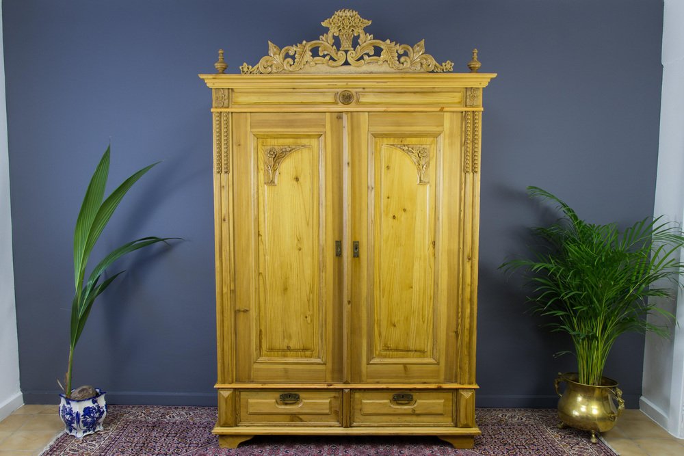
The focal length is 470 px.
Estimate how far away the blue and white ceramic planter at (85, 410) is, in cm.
254.7
